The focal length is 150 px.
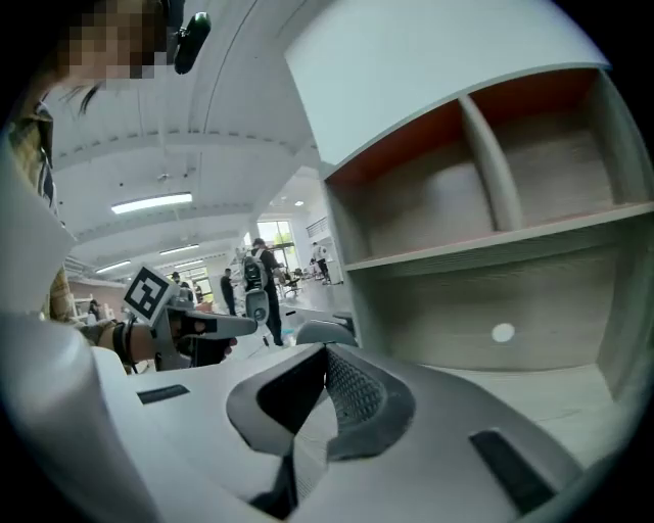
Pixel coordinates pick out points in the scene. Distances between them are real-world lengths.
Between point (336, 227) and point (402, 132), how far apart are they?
0.23 m

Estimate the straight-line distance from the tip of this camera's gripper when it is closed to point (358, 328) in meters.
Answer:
0.27

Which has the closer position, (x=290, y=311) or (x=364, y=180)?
(x=364, y=180)

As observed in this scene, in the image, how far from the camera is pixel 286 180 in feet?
8.20

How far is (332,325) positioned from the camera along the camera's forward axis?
2.207ft

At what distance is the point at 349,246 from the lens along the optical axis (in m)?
0.36

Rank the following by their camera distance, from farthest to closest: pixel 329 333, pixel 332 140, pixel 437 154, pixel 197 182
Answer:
1. pixel 197 182
2. pixel 329 333
3. pixel 332 140
4. pixel 437 154

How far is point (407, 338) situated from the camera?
1.306 feet

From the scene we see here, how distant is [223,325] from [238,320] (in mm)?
21

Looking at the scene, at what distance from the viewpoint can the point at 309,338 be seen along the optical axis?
740mm

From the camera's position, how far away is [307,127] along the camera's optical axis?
172.5 cm

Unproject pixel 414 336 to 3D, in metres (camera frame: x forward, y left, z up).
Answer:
(0.382, -0.245, -0.205)

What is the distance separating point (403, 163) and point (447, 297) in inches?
13.38

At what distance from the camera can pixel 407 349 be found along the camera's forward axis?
40.2 cm

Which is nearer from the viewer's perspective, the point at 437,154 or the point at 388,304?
the point at 437,154

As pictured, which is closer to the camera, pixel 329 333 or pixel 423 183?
pixel 423 183

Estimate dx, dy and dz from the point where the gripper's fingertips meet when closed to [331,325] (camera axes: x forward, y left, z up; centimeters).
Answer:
(57.1, -2.4, -22.5)

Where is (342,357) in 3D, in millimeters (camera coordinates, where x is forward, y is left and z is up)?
(85, -9, -56)

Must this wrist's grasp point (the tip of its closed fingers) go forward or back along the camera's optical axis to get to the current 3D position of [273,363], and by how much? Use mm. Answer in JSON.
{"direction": "back", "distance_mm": 32}

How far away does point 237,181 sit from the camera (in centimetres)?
231.7

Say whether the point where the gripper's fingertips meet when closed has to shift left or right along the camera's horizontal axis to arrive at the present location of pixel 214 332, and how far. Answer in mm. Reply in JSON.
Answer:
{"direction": "left", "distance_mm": 142}

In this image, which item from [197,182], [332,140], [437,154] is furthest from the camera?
[197,182]

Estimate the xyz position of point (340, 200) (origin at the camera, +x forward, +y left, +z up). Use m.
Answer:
(0.361, -0.032, 0.156)

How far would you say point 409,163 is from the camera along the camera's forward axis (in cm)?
30.7

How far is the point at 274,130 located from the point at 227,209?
2.09 m

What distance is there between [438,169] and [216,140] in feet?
7.63

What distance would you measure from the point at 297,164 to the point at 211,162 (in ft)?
4.40
